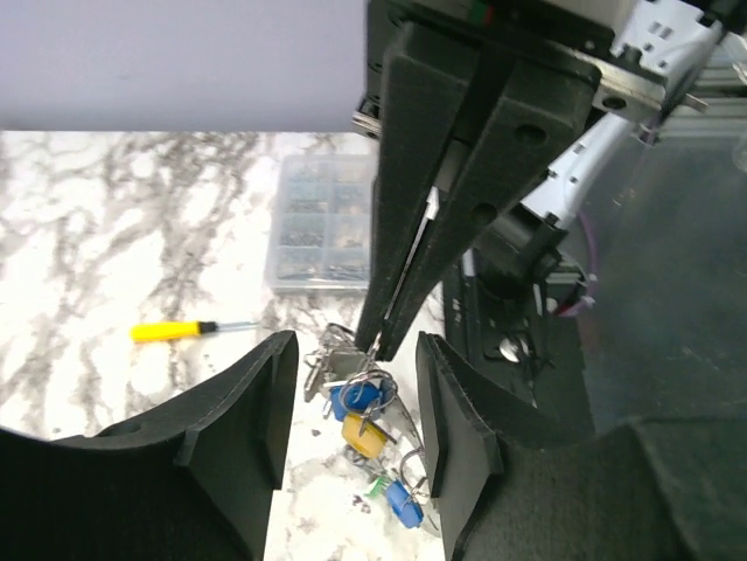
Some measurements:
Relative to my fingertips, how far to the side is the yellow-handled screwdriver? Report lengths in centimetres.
23.1 to the left
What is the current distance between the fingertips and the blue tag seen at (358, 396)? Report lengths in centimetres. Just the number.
4.7
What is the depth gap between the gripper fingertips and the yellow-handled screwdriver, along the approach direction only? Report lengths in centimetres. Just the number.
21.6
